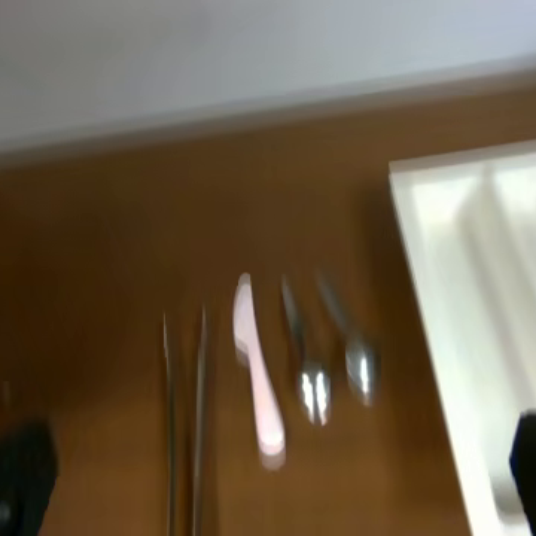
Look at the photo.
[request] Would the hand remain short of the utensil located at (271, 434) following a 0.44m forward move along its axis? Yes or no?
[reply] no
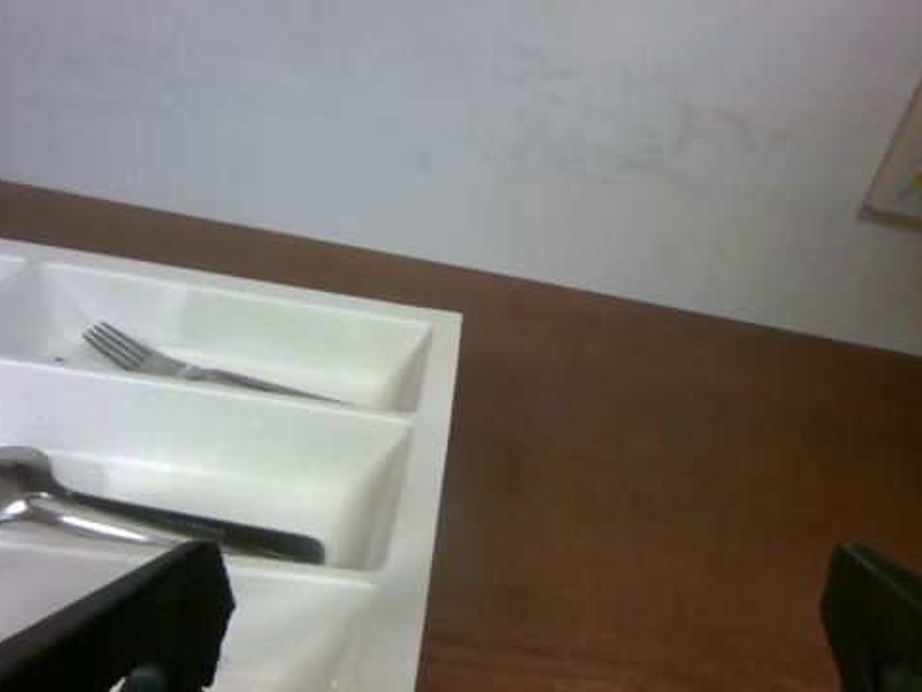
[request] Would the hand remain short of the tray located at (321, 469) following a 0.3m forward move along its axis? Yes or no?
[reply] no
